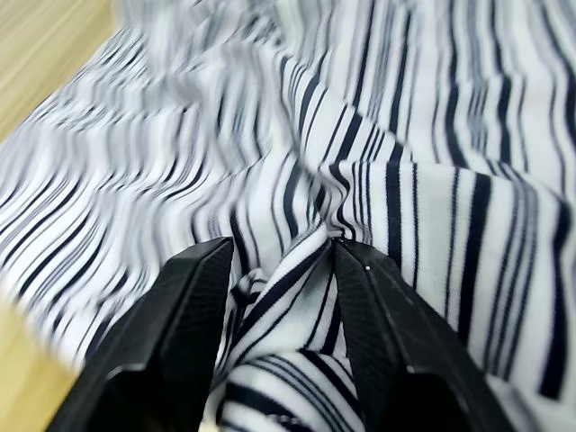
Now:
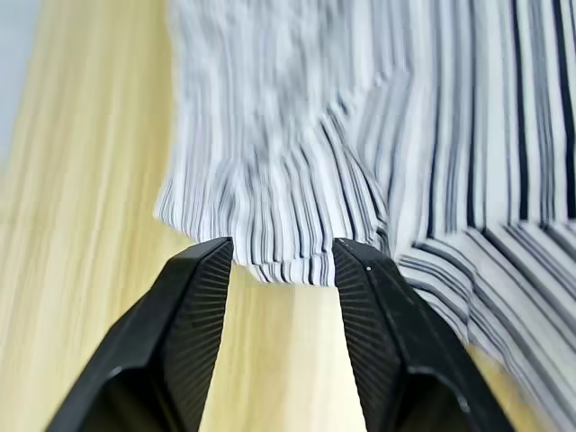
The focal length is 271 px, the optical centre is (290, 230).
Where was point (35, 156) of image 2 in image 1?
out of view
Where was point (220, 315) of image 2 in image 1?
on the gripper
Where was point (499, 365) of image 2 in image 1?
out of view
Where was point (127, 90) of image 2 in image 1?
out of view
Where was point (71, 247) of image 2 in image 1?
out of view
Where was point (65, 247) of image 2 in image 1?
out of view
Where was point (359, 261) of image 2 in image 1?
on the gripper
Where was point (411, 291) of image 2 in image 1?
on the gripper
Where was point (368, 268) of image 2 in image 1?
on the gripper
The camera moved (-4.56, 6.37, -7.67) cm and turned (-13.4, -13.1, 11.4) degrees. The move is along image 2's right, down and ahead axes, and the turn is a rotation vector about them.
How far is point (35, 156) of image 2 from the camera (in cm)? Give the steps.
Same point in image 1: out of view, so can't triangulate
Estimated depth ≈ 50.9 cm
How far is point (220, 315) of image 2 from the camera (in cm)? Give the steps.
Same point in image 1: it moves with the camera, so can't triangulate
Estimated depth ≈ 8.6 cm
